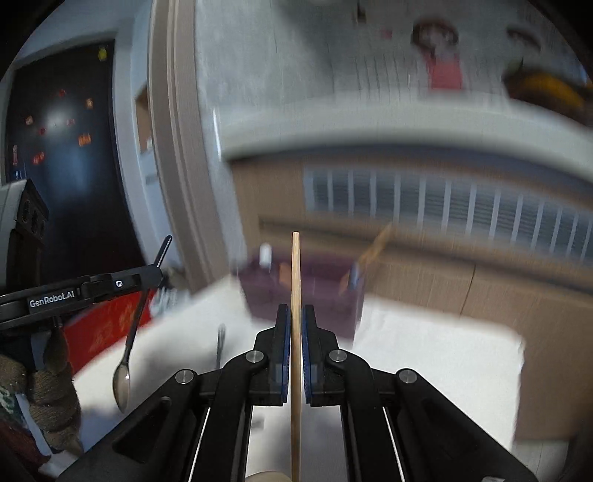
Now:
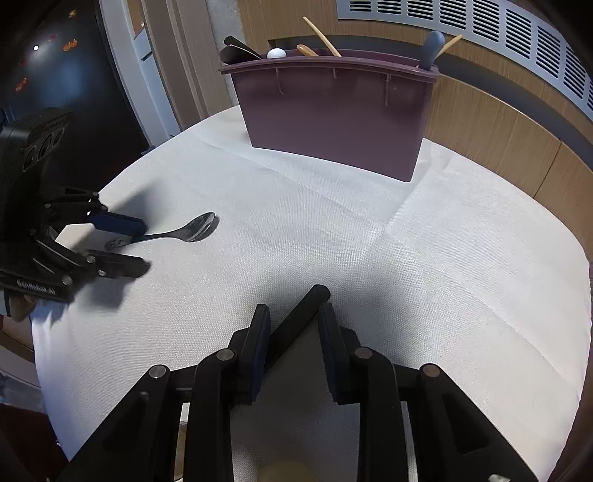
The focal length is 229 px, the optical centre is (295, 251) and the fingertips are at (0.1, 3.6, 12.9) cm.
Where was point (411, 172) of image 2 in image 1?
[352, 341]
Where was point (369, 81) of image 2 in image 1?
[321, 294]
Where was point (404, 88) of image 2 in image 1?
[341, 299]
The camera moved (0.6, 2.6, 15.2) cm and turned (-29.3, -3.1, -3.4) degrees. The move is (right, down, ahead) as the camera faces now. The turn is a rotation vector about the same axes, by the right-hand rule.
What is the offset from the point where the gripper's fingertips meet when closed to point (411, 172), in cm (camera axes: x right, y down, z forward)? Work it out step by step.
In image 1: (352, 341)
Lens distortion: too large to triangulate
Estimated depth ≈ 17.5 cm
Right of the camera ≈ 10.2 cm
Down from the camera ≈ -7.0 cm
Offset = (right, down, depth) - fingertips = (10.2, -7.0, 17.5) - (0.1, 3.6, 12.9) = (10.1, -10.6, 4.6) cm
Would closing now pinch that exact spot? no
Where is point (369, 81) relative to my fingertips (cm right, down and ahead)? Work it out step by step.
In image 1: (321, 294)
Lens distortion: too large to triangulate
Estimated depth ≈ 12.4 cm
Right of the camera ≈ 5.2 cm
Down from the camera ≈ -12.1 cm
Offset = (right, down, depth) - fingertips = (5.2, -12.1, 12.4) - (0.1, 3.6, 12.9) = (5.1, -15.7, -0.5) cm
Would closing now pinch that exact spot? no
